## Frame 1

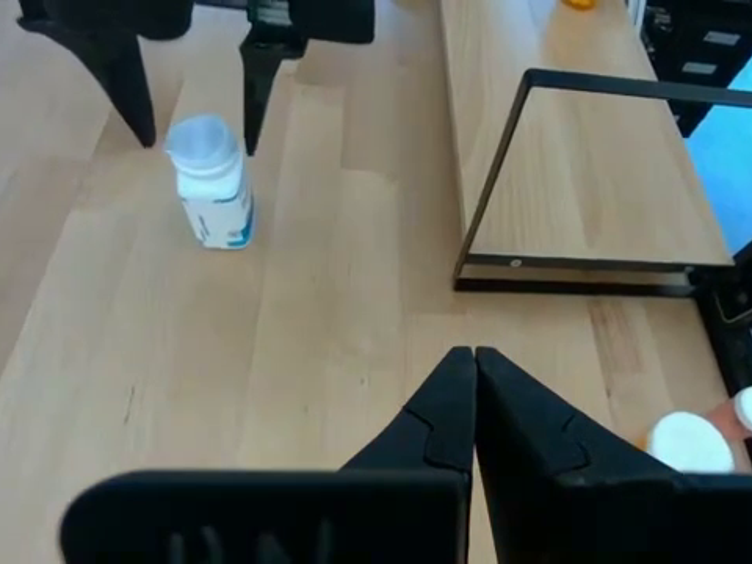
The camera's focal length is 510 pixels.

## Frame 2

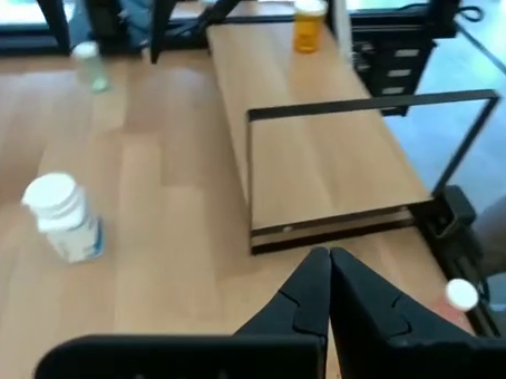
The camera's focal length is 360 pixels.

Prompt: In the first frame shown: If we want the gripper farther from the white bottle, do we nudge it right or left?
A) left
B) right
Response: B

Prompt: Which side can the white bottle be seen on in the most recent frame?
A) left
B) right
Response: A

